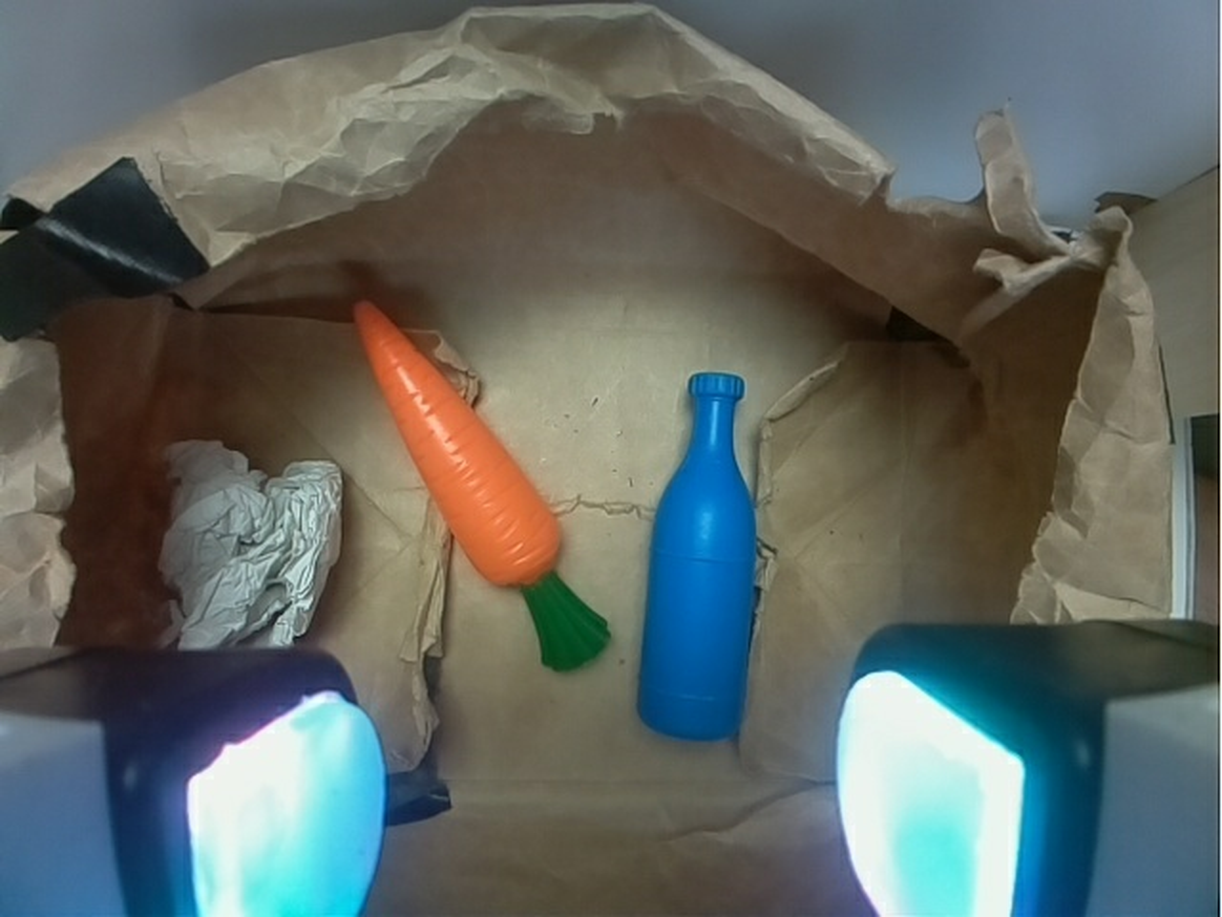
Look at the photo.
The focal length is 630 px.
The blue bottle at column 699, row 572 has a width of 3 centimeters.
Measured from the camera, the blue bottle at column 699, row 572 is 19 centimeters away.
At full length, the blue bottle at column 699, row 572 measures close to 11 centimeters.
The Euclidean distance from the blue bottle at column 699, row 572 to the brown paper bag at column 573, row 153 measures 12 centimeters.
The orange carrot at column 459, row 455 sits 18 centimeters from the camera.
